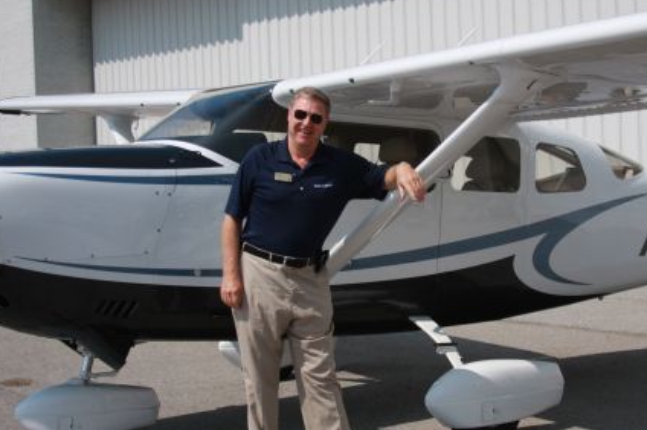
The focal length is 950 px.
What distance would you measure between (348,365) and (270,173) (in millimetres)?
3504

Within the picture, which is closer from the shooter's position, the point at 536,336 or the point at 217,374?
the point at 217,374

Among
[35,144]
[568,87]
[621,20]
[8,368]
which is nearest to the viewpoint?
[621,20]

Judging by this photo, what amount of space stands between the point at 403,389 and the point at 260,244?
2.59m

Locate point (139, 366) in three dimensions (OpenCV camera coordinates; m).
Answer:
(-1.45, 1.20, 7.62)

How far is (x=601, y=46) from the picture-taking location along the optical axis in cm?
441

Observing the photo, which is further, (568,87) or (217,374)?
(217,374)

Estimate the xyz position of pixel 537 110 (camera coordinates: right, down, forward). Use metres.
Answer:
(1.39, -0.68, 6.12)

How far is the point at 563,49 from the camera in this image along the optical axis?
4449 mm

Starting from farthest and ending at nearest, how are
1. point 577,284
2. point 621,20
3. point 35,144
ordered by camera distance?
point 35,144, point 577,284, point 621,20

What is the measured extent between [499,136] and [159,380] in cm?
306

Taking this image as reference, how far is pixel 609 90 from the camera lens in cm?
557

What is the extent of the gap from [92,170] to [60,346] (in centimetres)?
415

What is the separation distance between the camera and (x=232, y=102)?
217 inches

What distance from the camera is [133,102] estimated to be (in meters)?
7.85

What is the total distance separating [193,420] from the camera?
5.84 meters

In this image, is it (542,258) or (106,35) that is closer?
(542,258)

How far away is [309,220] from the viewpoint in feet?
14.2

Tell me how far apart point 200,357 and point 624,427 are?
12.5 ft

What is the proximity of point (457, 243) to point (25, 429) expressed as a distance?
8.80ft

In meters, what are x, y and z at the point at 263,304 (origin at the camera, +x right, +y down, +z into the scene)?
(-0.27, 0.41, 4.37)

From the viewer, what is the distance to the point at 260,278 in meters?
4.36

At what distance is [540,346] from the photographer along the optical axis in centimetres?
806
